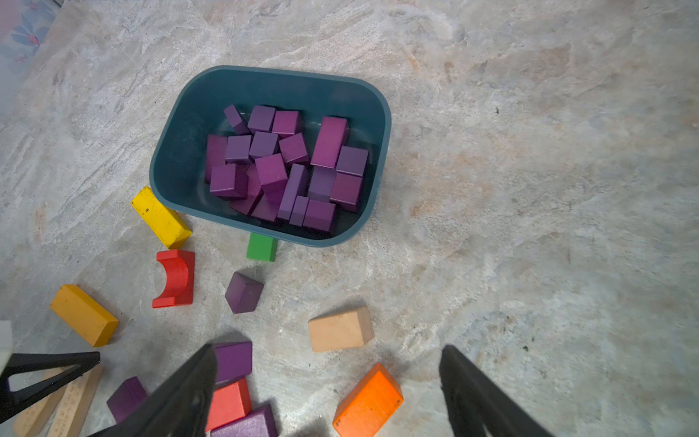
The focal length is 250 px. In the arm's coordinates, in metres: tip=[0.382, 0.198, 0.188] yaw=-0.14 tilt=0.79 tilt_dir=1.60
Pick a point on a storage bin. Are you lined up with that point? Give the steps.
Storage bin: pixel (181, 152)
Going straight down, the gripper lands at: (359, 325)
Gap right in the image ≈ -0.197 m
Gap up in the image ≈ 0.169 m
Image right, in the arm's axes = (cos(yaw), sin(yaw)) = (cos(-0.14), sin(-0.14)) = (0.990, -0.140)
Image up, in the arm's axes = (-sin(yaw), cos(yaw)) = (0.140, 0.990)
Move = gap right × image right + gap up × image up = -0.197 × (0.990, -0.140) + 0.169 × (0.140, 0.990) = (-0.171, 0.195) m
New position = tip + move = (0.382, 0.198) + (-0.171, 0.195) = (0.211, 0.393) m
Length of the move = √((-0.171)² + 0.195²) = 0.259 m
Lined up (within 0.02 m)? 0.259 ≥ 0.02, so no
